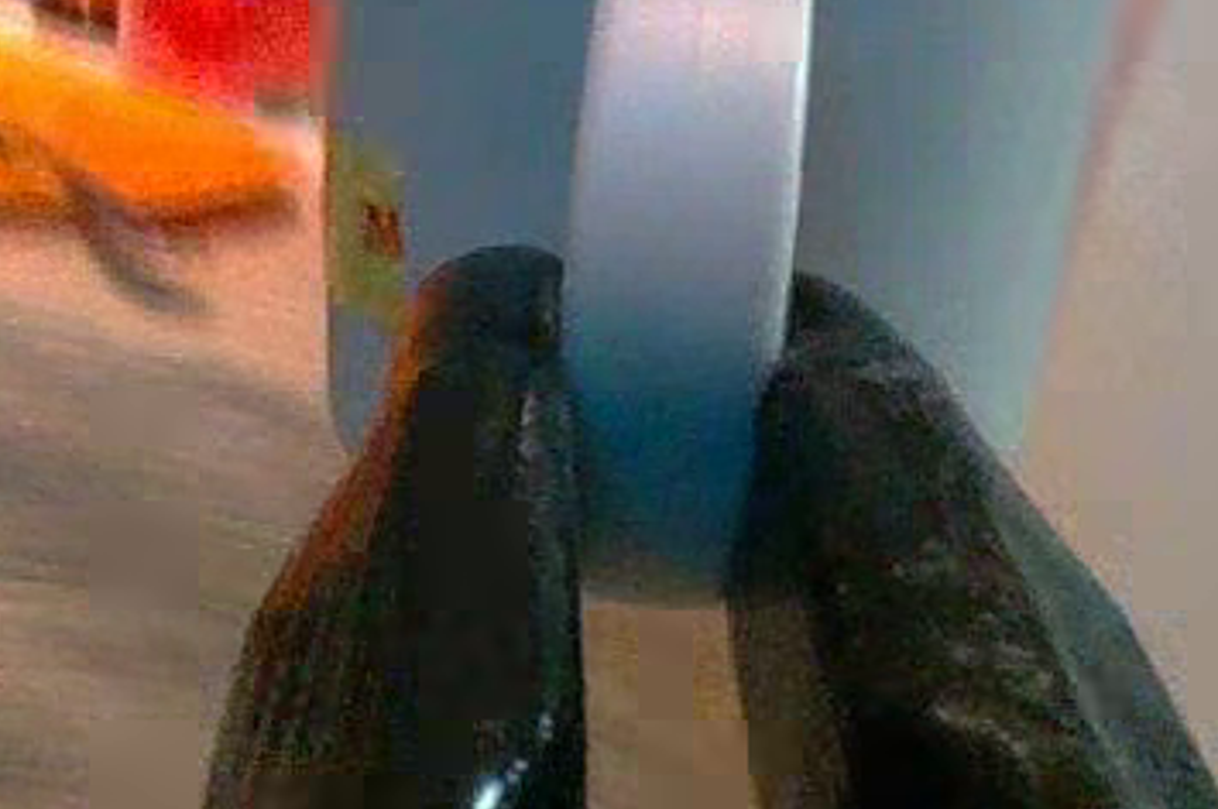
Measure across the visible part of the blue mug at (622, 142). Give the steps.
True span ≈ 7.0 cm
Edges: (331, 124), (1077, 172)
Span in the image = √((1077 − 331)² + (172 − 124)²) = 748 px
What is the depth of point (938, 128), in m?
0.11
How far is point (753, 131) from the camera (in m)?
0.08
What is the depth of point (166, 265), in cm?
37.6
